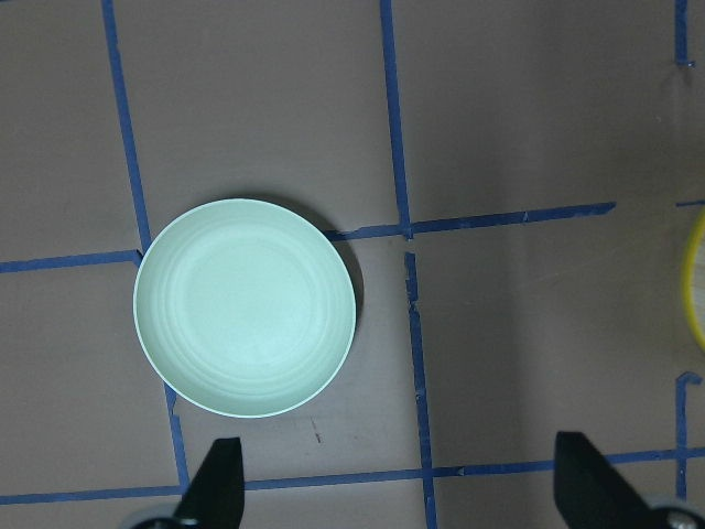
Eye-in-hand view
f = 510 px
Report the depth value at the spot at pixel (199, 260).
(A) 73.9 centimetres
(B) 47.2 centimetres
B

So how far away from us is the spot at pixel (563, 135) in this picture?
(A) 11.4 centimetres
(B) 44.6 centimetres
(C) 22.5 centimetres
B

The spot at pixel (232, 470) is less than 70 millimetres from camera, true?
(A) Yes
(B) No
B

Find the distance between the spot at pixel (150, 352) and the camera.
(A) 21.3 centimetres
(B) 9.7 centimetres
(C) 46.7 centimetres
C

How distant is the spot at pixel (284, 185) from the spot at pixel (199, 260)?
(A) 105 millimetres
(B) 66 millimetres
A

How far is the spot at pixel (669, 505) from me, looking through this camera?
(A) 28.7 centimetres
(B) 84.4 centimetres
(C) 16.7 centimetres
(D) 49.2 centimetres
D

